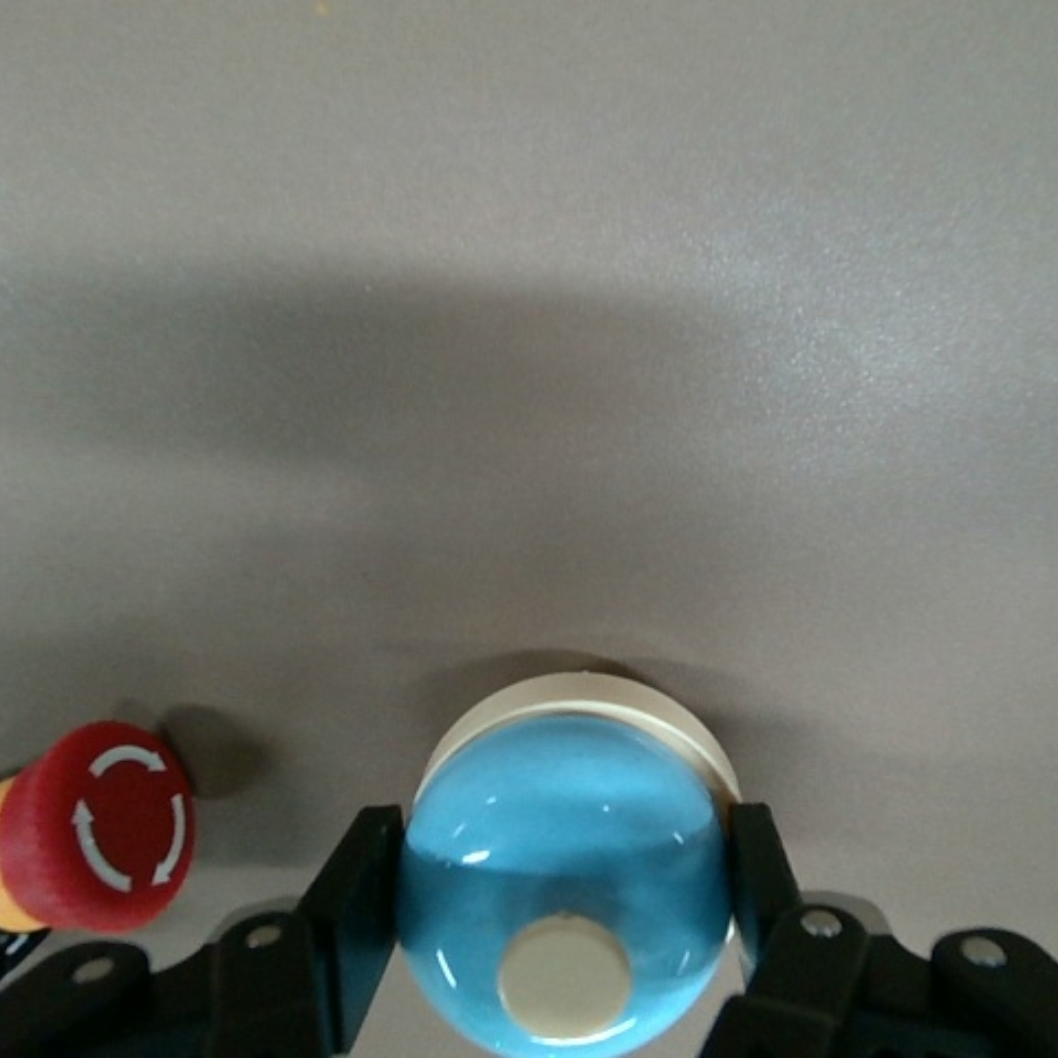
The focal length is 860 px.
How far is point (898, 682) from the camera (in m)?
0.170
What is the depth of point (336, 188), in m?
0.151
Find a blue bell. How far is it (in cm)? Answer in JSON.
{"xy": [563, 891], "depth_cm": 12.2}
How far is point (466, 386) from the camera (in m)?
0.158
